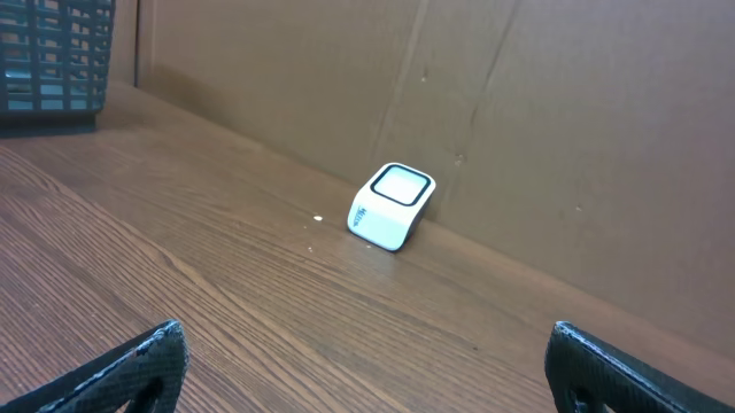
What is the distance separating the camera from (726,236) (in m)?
0.48

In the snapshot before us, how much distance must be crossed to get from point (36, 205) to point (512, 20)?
0.65 m

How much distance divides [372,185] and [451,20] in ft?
0.94

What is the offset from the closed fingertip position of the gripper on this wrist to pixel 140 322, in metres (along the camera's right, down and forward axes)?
(-0.187, 0.064, 0.215)

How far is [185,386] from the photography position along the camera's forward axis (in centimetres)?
27.1

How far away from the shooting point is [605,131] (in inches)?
20.23

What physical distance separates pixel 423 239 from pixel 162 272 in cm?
36.6

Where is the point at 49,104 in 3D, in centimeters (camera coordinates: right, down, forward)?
(-45.7, -14.6, 53.6)

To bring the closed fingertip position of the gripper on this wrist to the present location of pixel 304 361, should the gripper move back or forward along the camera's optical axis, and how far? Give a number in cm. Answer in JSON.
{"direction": "forward", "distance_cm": 22.3}

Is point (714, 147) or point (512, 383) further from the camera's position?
point (714, 147)

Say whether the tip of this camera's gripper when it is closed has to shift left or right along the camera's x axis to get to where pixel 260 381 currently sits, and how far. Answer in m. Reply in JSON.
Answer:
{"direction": "left", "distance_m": 0.081}

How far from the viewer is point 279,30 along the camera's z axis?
0.72 meters

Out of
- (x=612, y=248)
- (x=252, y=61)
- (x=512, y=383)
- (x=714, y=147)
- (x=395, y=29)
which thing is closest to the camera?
(x=512, y=383)

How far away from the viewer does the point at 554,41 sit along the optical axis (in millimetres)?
518

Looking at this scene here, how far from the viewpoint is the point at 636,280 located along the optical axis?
1.762 feet

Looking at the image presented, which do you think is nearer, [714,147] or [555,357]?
[555,357]

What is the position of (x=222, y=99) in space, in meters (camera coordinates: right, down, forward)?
(-0.319, -0.238, 0.833)

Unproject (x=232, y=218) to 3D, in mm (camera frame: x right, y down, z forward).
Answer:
(-175, 18, 494)

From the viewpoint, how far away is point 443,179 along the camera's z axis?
25.08 inches

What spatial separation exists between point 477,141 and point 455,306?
28.0cm

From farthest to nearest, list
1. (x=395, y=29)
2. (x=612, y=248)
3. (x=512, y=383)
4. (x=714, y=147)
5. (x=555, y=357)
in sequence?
(x=395, y=29), (x=612, y=248), (x=714, y=147), (x=512, y=383), (x=555, y=357)

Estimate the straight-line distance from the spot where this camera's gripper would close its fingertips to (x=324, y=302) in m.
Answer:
0.31

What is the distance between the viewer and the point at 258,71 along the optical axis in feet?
2.52

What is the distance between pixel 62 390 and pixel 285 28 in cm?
76.0

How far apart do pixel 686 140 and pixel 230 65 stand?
804 mm

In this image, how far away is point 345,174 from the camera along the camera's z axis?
72.8cm

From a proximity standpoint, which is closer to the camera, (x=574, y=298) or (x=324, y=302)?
(x=324, y=302)
